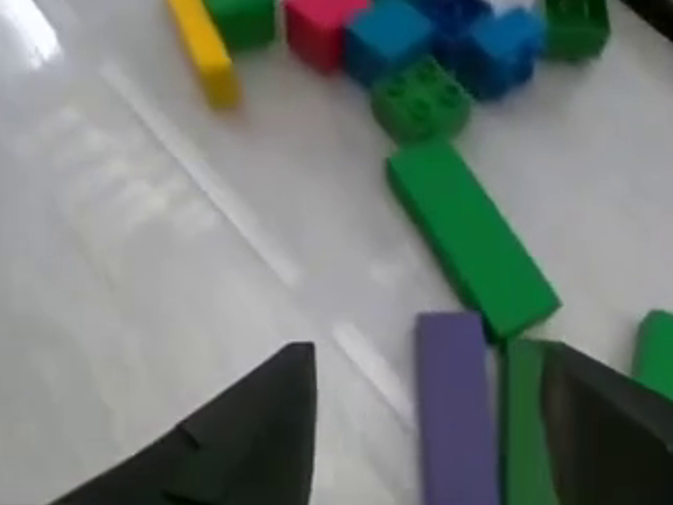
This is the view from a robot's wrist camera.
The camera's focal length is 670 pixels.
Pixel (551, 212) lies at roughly 29.2 cm from the camera.
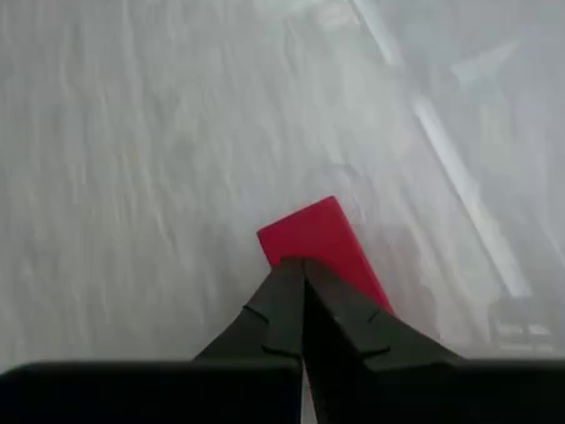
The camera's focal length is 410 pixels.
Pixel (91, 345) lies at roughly 12.6 cm from the camera.
